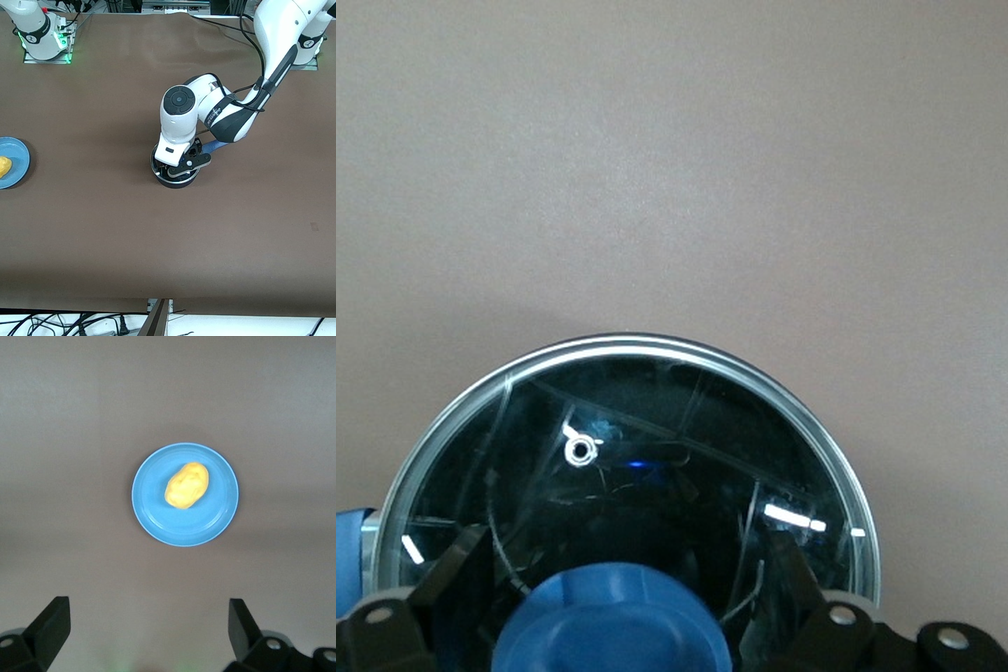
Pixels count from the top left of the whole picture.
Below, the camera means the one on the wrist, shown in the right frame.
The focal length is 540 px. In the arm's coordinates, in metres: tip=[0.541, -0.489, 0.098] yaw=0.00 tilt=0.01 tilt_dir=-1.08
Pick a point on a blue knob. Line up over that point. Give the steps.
Blue knob: at (616, 615)
Where the gripper would land: (630, 546)
Error right in the image ~ -0.001 m
Error up in the image ~ -0.003 m
Image right, in the arm's axes = (cos(yaw), sin(yaw)) = (cos(0.00), sin(0.00)) = (1.000, 0.000)
Image up, in the arm's axes = (-sin(yaw), cos(yaw)) = (0.000, 1.000)
Move = error right * image right + error up * image up = -0.001 * (1.000, 0.000) + (-0.003) * (0.000, 1.000) = (-0.001, -0.003) m
Target = tip + move = (0.541, -0.489) + (-0.001, -0.003) = (0.540, -0.492) m
Distance to move = sqrt((-0.001)**2 + (-0.003)**2) = 0.003 m
Lined up already (within 0.02 m)? 0.003 < 0.02, so yes
